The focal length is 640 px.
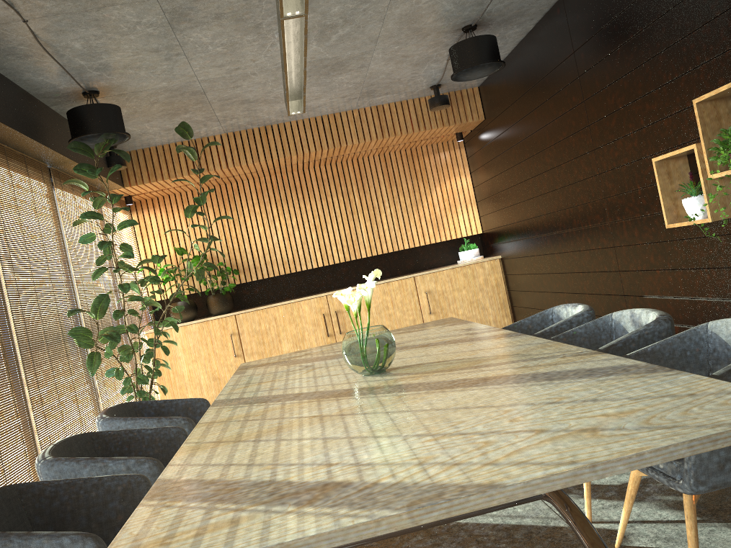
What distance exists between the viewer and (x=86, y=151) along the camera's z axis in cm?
544

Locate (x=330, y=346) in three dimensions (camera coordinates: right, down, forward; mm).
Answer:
(-281, 585, 5143)

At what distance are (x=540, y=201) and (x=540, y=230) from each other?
347 mm

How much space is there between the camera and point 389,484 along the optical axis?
1.66 meters

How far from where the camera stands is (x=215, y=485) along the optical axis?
6.48 feet

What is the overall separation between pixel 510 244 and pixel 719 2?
4.74 metres

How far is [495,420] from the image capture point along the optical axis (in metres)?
2.04

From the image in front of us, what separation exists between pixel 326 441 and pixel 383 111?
652 centimetres

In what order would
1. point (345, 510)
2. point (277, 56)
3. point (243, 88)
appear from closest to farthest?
point (345, 510), point (277, 56), point (243, 88)

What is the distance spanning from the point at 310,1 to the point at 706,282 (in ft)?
11.4

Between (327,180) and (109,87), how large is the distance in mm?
4197

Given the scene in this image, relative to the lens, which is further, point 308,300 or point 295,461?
point 308,300

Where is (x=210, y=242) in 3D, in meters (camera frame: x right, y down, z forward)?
(-1.55, -0.32, 6.37)

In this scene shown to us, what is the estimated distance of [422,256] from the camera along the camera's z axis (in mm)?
9553

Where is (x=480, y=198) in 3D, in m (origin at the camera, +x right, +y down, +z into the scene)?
(1.66, -1.09, 9.21)

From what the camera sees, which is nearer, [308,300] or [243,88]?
[243,88]

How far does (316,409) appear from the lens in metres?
2.80

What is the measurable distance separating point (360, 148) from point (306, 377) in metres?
5.27

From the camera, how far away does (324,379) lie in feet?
11.8

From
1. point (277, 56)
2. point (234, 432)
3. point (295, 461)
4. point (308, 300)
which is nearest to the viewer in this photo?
point (295, 461)

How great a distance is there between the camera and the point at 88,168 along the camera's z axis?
573 cm

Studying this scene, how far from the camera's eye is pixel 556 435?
177 centimetres

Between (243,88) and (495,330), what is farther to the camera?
(243,88)
